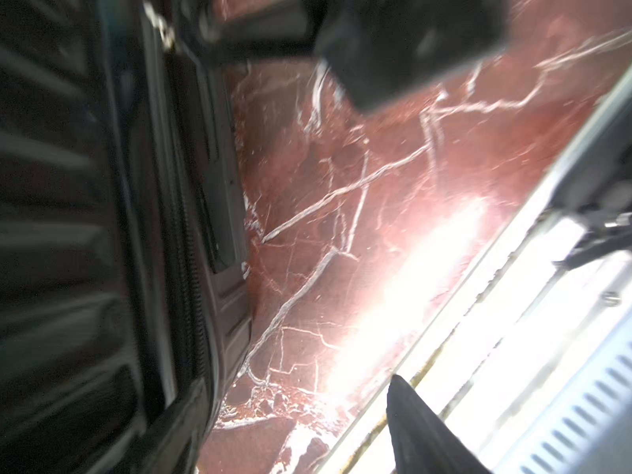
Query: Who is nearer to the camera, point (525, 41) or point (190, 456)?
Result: point (190, 456)
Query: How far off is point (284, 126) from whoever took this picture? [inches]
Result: 8.5 inches
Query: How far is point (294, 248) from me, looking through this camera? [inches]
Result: 8.5 inches
